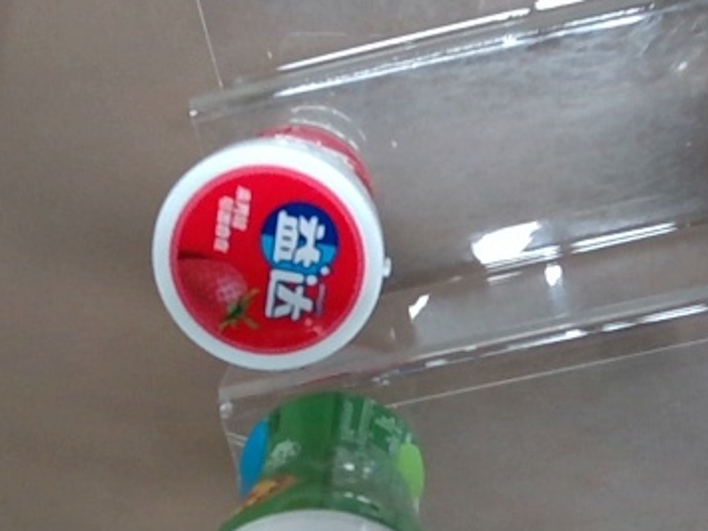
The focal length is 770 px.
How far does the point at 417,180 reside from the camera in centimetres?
34.5

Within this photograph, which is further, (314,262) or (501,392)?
(501,392)

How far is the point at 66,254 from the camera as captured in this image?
357mm

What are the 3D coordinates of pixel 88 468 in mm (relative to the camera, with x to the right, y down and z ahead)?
(-132, 101, 380)

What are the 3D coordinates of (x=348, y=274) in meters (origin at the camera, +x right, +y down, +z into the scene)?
(-0.001, 0.002, 0.181)

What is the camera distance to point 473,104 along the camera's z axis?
1.105 ft

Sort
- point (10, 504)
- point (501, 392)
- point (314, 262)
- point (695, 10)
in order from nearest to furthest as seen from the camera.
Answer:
point (314, 262) < point (501, 392) < point (695, 10) < point (10, 504)

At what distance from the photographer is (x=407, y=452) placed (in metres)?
0.200

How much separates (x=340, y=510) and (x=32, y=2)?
0.278m

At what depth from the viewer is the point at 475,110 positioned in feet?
1.107

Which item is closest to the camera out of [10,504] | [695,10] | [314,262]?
[314,262]

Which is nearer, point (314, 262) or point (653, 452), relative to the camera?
point (314, 262)

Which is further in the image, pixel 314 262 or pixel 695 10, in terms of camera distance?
pixel 695 10

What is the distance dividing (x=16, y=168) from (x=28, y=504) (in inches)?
6.63

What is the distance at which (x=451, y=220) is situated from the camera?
0.348 m

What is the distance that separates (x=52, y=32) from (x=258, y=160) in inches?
8.16

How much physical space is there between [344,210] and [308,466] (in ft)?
0.191

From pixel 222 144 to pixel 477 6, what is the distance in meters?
0.124

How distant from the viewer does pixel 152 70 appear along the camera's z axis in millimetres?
339

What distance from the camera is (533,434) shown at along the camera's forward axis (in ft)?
0.701

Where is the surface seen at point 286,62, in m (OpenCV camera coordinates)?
(-0.029, -0.086, 0.336)

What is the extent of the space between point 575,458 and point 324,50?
203 millimetres

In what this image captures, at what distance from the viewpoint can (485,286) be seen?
33.3 centimetres
